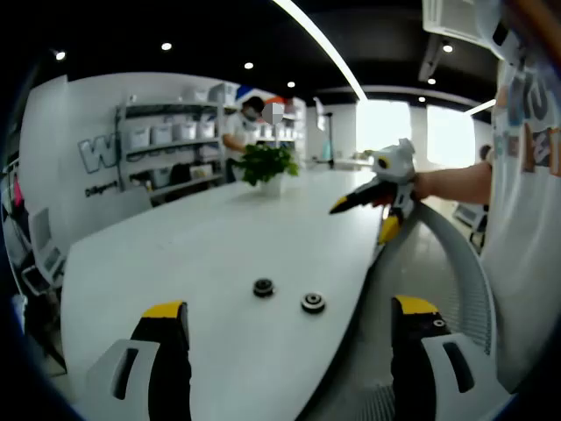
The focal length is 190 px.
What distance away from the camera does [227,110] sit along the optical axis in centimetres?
231.2

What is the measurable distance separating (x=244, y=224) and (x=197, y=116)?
251.9cm

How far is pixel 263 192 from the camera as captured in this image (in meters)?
1.218

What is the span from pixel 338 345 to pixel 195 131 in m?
2.410

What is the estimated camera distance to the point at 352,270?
0.411 metres

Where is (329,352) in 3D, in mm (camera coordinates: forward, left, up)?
(219, -63, -203)

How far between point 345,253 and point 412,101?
551.9 cm

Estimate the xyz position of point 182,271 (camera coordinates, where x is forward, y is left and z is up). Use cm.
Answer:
(41.1, 26.6, -14.2)

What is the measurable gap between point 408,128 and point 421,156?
2.722 ft

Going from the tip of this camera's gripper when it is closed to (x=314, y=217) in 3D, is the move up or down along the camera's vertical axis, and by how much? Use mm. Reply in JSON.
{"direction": "up", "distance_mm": 54}

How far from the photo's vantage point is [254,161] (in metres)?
0.999

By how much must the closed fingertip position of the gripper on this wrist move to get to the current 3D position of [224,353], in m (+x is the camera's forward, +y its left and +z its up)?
(0.099, 0.097, -0.150)

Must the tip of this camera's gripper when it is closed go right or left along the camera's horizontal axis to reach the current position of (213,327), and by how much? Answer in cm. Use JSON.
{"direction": "left", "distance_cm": 12.9}

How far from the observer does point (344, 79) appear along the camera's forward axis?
3496 mm

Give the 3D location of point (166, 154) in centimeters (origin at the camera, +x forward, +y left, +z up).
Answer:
(211.9, 168.7, 85.7)

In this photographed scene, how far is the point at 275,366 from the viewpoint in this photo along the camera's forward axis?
20.1 cm

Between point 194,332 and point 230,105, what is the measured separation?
2685 millimetres

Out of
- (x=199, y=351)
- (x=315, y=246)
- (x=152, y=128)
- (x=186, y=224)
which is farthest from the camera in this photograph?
(x=152, y=128)

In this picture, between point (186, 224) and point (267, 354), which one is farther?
point (186, 224)

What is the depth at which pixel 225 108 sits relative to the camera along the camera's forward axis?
2208 millimetres

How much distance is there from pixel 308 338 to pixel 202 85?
3.349 metres

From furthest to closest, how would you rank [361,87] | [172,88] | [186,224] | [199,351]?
[361,87] → [172,88] → [186,224] → [199,351]

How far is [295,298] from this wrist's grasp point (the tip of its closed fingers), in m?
0.246

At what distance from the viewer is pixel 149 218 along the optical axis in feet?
2.637

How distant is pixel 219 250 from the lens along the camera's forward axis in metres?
0.521

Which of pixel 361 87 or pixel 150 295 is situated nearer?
pixel 150 295
